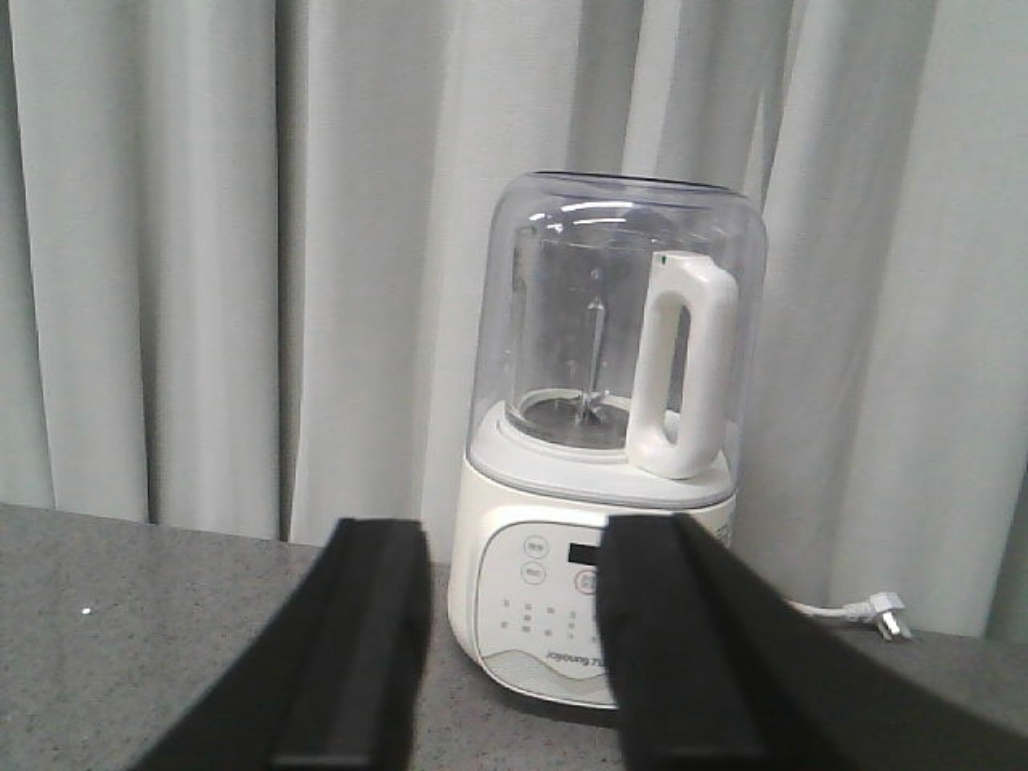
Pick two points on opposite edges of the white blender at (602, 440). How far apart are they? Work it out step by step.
Real span ≈ 20.1 cm
Edge pixels: (471, 424), (737, 457)
Apparent span = √((737 - 471)² + (457 - 424)²) = 268 px
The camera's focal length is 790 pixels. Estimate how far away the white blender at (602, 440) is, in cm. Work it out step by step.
Distance from the camera = focal length · real span / apparent span = 790 · 20.1 / 268 = 59.3 cm
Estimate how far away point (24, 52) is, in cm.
66.1
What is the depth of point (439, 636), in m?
0.643
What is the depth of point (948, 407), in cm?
67.4
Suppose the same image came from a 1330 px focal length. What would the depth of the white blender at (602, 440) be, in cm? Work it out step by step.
Distance from the camera = focal length · real span / apparent span = 1330 · 20.1 / 268 = 99.8 cm
